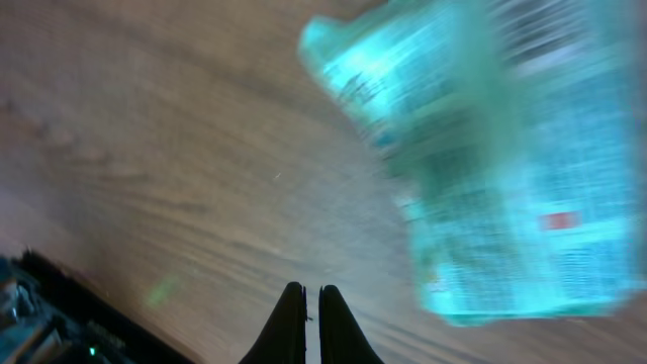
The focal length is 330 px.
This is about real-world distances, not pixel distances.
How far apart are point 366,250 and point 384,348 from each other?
7.0cm

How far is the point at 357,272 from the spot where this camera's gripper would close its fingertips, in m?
0.08

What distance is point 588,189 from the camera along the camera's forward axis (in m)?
0.09

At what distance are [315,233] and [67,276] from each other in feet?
1.12

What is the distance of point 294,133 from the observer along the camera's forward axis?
151 millimetres

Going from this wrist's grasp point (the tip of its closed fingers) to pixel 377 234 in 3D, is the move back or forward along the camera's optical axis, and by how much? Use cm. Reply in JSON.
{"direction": "forward", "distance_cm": 6.1}

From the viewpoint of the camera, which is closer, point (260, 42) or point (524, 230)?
point (524, 230)

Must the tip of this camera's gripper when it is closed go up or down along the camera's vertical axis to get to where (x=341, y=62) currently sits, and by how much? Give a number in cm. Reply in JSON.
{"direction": "up", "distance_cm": 7.2}

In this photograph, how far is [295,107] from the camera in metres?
0.14

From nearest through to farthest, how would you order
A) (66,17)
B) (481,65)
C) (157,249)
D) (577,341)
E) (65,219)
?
(481,65)
(577,341)
(66,17)
(157,249)
(65,219)

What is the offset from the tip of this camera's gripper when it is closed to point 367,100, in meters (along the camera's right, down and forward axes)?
(0.015, -0.060, 0.010)

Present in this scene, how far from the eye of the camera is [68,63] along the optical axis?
19.6 centimetres

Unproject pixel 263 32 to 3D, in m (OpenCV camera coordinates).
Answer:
(-0.024, -0.061, 0.135)

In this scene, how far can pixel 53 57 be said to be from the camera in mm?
199

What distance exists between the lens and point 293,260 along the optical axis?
18.9 centimetres

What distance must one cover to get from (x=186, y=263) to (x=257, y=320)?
0.217ft

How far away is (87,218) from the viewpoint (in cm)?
27.7

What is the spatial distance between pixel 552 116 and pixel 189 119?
0.16m

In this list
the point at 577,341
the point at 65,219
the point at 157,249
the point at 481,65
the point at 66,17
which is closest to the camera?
the point at 481,65

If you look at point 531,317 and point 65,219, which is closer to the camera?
point 531,317

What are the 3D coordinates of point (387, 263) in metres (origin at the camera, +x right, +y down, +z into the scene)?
(0.033, 0.041, 0.161)

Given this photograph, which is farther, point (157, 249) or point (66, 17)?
point (157, 249)

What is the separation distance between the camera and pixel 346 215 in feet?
0.52

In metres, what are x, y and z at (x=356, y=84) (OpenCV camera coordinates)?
(0.011, -0.030, 0.103)

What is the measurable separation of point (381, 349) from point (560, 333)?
9.2cm

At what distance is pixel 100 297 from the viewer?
343 mm

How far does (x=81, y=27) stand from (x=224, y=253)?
6.00 inches
